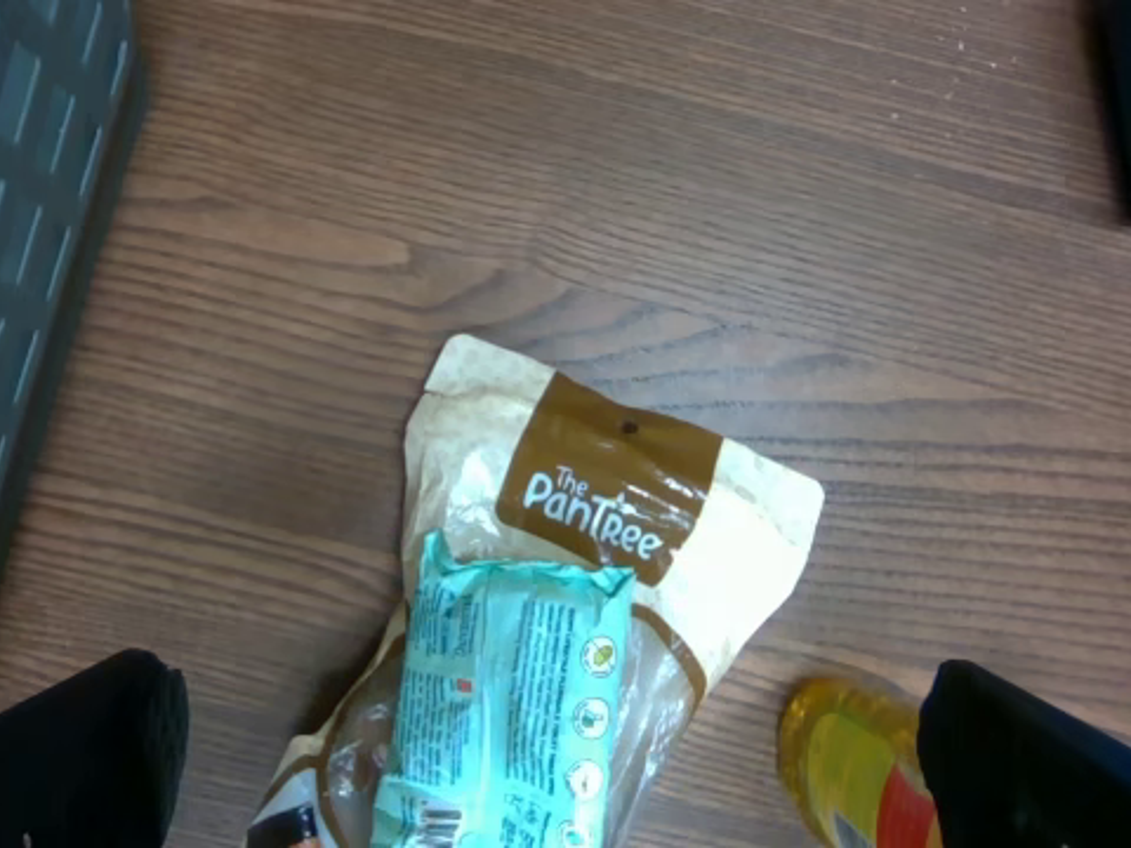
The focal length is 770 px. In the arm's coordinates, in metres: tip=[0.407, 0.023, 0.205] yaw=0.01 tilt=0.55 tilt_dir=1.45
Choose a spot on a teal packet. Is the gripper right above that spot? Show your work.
Teal packet: pixel (498, 769)
Spot straight below the gripper: (499, 573)
Gap right in the picture ≈ 0.000 m
Gap up in the picture ≈ -0.063 m
Picture right, in the arm's axes = (cos(yaw), sin(yaw)) = (cos(0.01), sin(0.01)) = (1.000, 0.010)
Picture up, in the arm's axes = (-sin(yaw), cos(yaw)) = (-0.010, 1.000)
Move = gap right × picture right + gap up × picture up = 0.000 × (1.000, 0.010) + (-0.063) × (-0.010, 1.000) = (0.001, -0.063) m
Goal = tip + move = (0.407, 0.023) + (0.001, -0.063) = (0.408, -0.040) m
Distance to move = √(0.001² + (-0.063)²) = 0.063 m
Lined up (within 0.02 m)? 0.063 ≥ 0.02, so no
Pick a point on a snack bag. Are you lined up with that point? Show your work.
Snack bag: pixel (566, 479)
Spot straight below the gripper: (499, 573)
Gap right in the picture ≈ 0.023 m
Gap up in the picture ≈ 0.031 m
Picture right, in the arm's axes = (cos(yaw), sin(yaw)) = (cos(0.01), sin(0.01)) = (1.000, 0.010)
Picture up, in the arm's axes = (-sin(yaw), cos(yaw)) = (-0.010, 1.000)
Move = gap right × picture right + gap up × picture up = 0.023 × (1.000, 0.010) + 0.031 × (-0.010, 1.000) = (0.023, 0.031) m
Goal = tip + move = (0.407, 0.023) + (0.023, 0.031) = (0.430, 0.054) m
Distance to move = √(0.023² + 0.031²) = 0.039 m
Lined up (within 0.02 m)? 0.039 ≥ 0.02, so no
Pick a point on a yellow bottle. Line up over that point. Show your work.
Yellow bottle: pixel (849, 762)
Spot straight below the gripper: (499, 573)
Gap right in the picture ≈ 0.116 m
Gap up in the picture ≈ -0.063 m
Picture right, in the arm's axes = (cos(yaw), sin(yaw)) = (cos(0.01), sin(0.01)) = (1.000, 0.010)
Picture up, in the arm's axes = (-sin(yaw), cos(yaw)) = (-0.010, 1.000)
Move = gap right × picture right + gap up × picture up = 0.116 × (1.000, 0.010) + (-0.063) × (-0.010, 1.000) = (0.117, -0.062) m
Goal = tip + move = (0.407, 0.023) + (0.117, -0.062) = (0.524, -0.039) m
Distance to move = √(0.117² + (-0.062)²) = 0.132 m
Lined up to begin with (within 0.02 m)? 0.132 ≥ 0.02, so no
